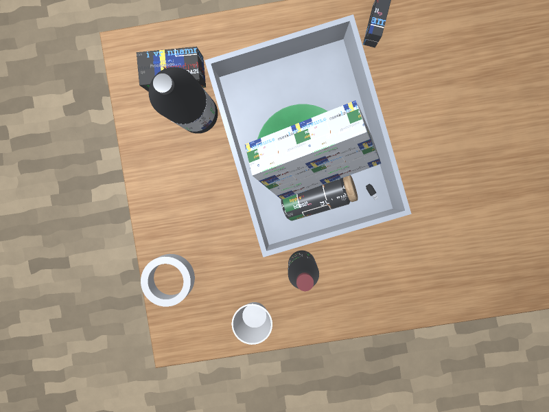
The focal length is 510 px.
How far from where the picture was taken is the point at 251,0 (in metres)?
1.85

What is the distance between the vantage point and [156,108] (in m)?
0.87

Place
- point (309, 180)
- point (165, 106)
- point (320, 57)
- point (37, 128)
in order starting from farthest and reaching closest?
point (37, 128), point (320, 57), point (309, 180), point (165, 106)

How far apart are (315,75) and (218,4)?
924mm

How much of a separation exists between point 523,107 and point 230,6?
114.9 cm

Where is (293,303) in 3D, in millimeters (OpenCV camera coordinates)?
(41, 213, 1117)

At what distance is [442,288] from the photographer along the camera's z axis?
1.11 m

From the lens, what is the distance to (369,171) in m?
1.10

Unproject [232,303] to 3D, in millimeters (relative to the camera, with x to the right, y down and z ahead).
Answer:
(-91, 214, 1121)

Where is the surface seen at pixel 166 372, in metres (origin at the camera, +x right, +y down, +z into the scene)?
(-0.402, 0.620, 1.893)

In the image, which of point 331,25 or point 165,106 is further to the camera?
point 331,25

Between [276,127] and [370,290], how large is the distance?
0.41 meters

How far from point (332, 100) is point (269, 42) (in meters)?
0.20

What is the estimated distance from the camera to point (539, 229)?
3.599 ft

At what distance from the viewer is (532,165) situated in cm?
109.4

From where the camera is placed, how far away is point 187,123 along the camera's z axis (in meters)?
0.96

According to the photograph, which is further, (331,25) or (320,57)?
(320,57)

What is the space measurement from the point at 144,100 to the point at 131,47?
0.12 m

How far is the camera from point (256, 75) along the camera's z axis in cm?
110.3

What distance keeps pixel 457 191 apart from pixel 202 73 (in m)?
0.60

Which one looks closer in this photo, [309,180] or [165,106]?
[165,106]

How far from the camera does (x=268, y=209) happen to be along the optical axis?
111.0 cm

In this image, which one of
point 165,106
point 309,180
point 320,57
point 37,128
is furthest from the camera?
point 37,128
